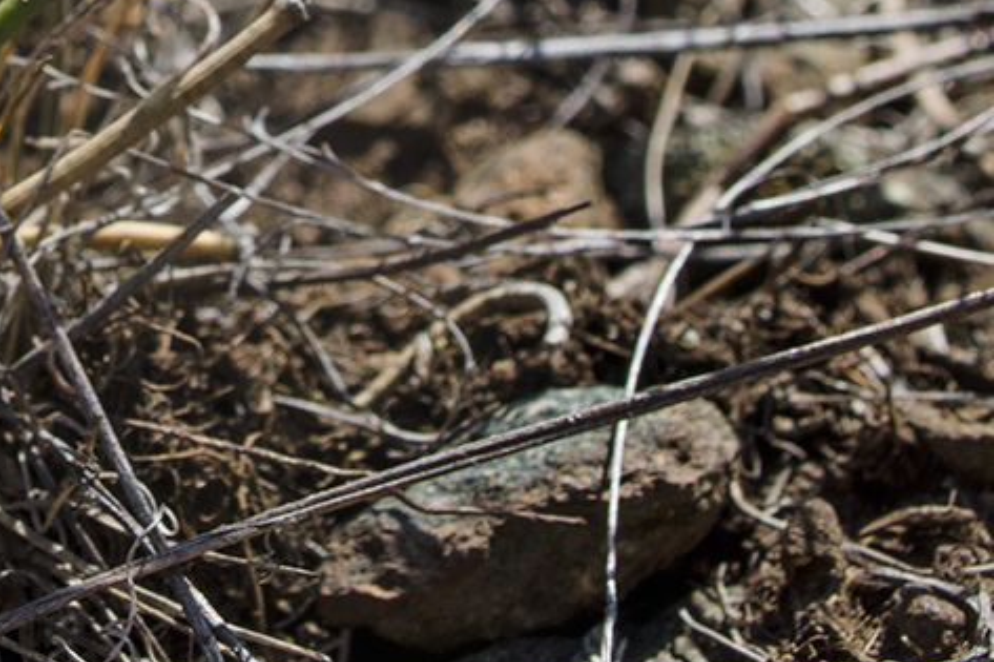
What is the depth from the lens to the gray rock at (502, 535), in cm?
33.3
